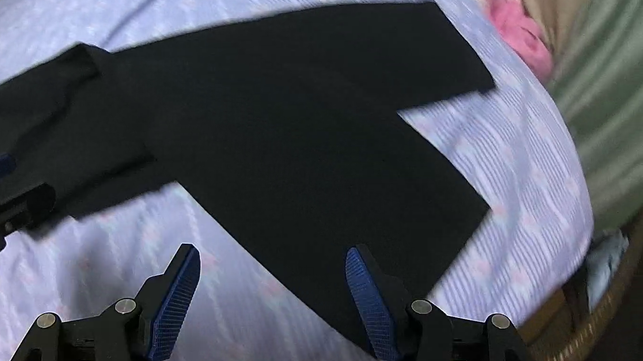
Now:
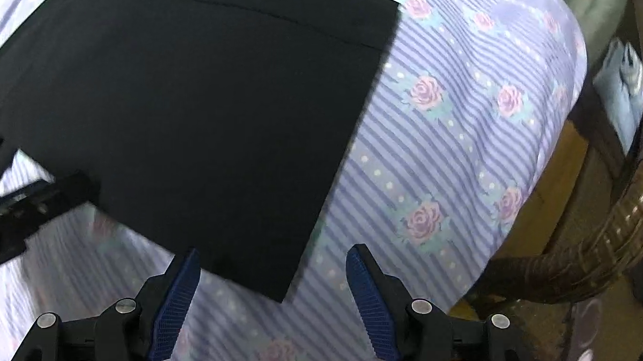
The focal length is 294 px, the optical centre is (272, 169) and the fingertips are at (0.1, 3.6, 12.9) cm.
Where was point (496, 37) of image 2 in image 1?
[532, 235]
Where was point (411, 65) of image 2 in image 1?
[480, 249]
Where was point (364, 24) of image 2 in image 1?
[465, 214]
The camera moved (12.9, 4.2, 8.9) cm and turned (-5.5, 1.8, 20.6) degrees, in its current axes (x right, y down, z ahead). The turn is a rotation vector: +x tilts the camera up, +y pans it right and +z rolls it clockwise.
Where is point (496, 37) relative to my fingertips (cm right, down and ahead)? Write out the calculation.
Same point in image 1: (532, 235)
Lens distortion: too large to triangulate
Depth by eye ≈ 14.9 cm
Right of the camera ≈ 16.2 cm
Down from the camera ≈ -9.6 cm
Offset = (right, down, depth) - fingertips = (16.2, -9.6, 14.9) - (0.1, 3.6, 12.9) = (16.1, -13.2, 2.0) cm
Between the fingers? no
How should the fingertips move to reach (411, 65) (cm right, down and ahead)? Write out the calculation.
Same point in image 1: (480, 249)
Lens distortion: too large to triangulate
Depth by eye ≈ 14.9 cm
Right of the camera ≈ 8.1 cm
Down from the camera ≈ -6.1 cm
Offset = (right, down, depth) - fingertips = (8.1, -6.1, 14.9) - (0.1, 3.6, 12.9) = (8.0, -9.7, 2.0) cm
Between the fingers? no
